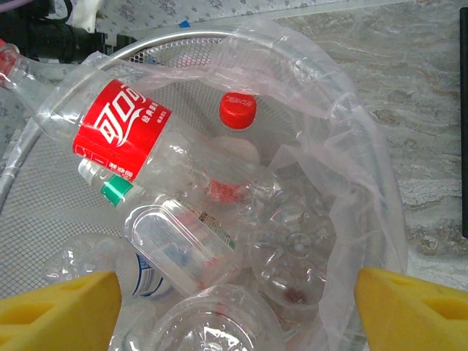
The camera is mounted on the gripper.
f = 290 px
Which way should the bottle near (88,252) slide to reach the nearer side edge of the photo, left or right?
Left.
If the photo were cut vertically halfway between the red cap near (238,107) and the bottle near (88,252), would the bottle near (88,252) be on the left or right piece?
Left.
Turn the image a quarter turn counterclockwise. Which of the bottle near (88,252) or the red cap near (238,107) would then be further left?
The red cap.
